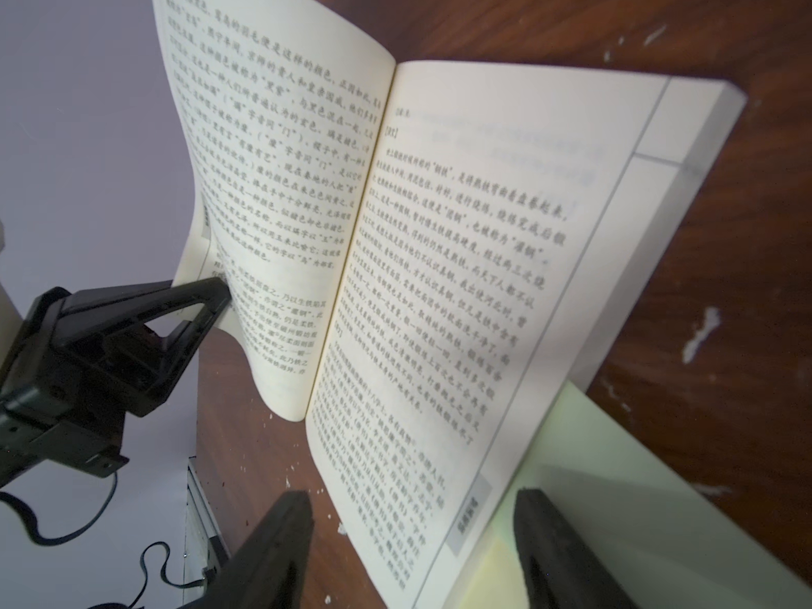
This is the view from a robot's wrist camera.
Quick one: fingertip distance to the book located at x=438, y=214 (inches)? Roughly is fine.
roughly 4 inches
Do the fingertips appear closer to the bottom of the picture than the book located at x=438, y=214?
Yes.
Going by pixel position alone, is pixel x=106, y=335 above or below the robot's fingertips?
Pixel x=106, y=335 appears above the robot's fingertips in the picture.
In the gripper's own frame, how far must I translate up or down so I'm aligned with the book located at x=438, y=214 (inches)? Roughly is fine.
Shift 2 inches up.
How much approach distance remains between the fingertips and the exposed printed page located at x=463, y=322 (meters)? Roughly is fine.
0.05 meters along the approach axis.
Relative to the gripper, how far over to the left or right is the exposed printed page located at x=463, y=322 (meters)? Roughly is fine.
Around 0.02 meters to the right.
